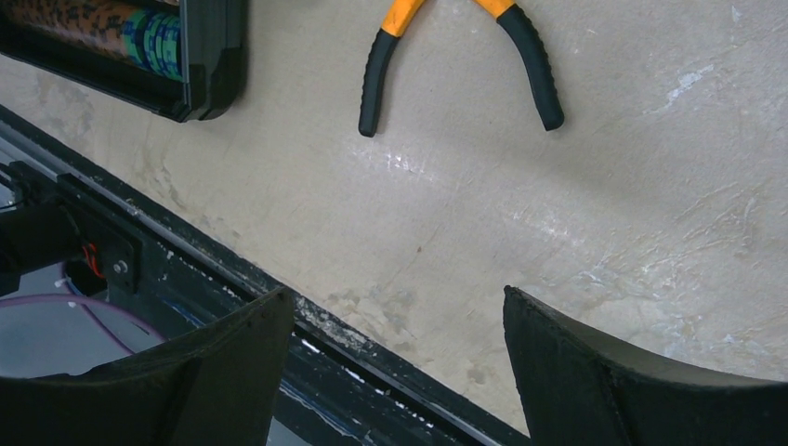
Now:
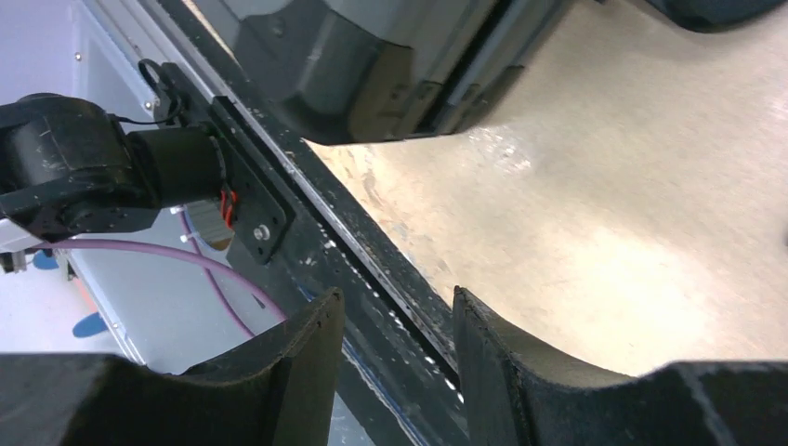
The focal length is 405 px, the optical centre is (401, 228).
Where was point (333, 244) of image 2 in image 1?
[172, 254]
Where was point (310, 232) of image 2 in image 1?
[155, 252]
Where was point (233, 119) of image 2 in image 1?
[77, 187]
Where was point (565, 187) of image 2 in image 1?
[268, 148]
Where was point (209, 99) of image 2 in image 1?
[54, 179]
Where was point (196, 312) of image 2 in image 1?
hidden
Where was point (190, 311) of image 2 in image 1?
hidden
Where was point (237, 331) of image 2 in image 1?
hidden
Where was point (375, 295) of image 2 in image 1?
[211, 280]
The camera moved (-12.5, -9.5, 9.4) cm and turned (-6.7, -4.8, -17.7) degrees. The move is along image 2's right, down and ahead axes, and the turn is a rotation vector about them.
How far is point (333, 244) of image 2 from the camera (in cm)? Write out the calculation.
In image 1: (172, 254)
Lens distortion: small
With the camera's turn undone = (172, 254) rotated by (6.7, 4.8, 17.7) degrees = (223, 144)
Shift in x = 223 - 333 = -110 px
Pixels from centre = 223 - 401 = -178 px
Depth = (focal length * move right - pixels from centre * move ahead) / shift = (405 * (-12.5) - (-178) * 9.4) / (-110) = (-5062.5 - (-1673.2)) / (-110) = -3389.3 / (-110) = 30.8 cm
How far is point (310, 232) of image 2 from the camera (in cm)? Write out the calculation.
In image 1: (155, 252)
Lens distortion: small
With the camera's turn undone = (155, 252) rotated by (6.7, 4.8, 17.7) degrees = (208, 137)
Shift in x = 208 - 310 = -102 px
Pixels from centre = 208 - 401 = -193 px
Depth = (focal length * move right - pixels from centre * move ahead) / shift = (405 * (-12.5) - (-193) * 9.4) / (-102) = (-5062.5 - (-1814.2)) / (-102) = -3248.3 / (-102) = 31.8 cm
